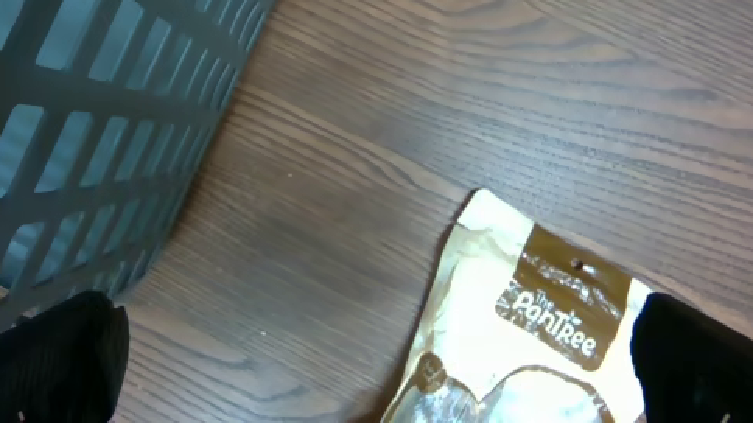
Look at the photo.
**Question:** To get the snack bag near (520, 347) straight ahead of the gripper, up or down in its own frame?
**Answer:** Down

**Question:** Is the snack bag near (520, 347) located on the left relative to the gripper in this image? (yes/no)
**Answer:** No

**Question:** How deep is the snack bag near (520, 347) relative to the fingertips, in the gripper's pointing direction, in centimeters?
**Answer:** ~14.7 centimeters

